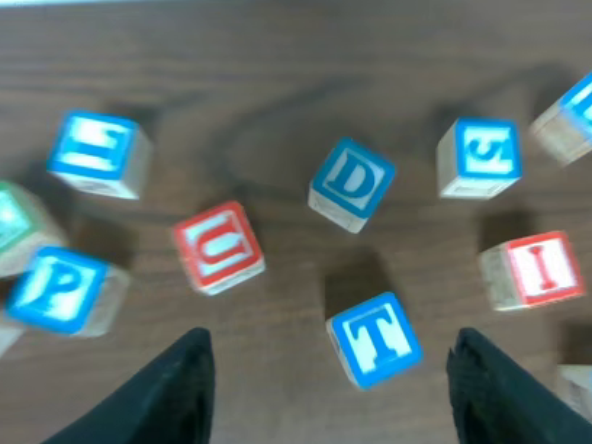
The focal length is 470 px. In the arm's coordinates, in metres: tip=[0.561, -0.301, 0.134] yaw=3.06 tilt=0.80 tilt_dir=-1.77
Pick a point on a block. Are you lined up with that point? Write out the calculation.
Block: pixel (351, 180)
Going straight down, the gripper lands at: (293, 356)
Gap right in the picture ≈ 0.022 m
Gap up in the picture ≈ 0.075 m
Picture right, in the arm's axes = (cos(yaw), sin(yaw)) = (cos(3.06), sin(3.06)) = (-0.997, 0.082)
Picture up, in the arm's axes = (-sin(yaw), cos(yaw)) = (-0.082, -0.997)
Move = gap right × picture right + gap up × picture up = 0.022 × (-0.997, 0.082) + 0.075 × (-0.082, -0.997) = (-0.028, -0.073) m
New position = tip + move = (0.561, -0.301) + (-0.028, -0.073) = (0.533, -0.374) m
Length of the move = √((-0.028)² + (-0.073)²) = 0.078 m
Lined up (within 0.02 m)? 0.078 ≥ 0.02, so no
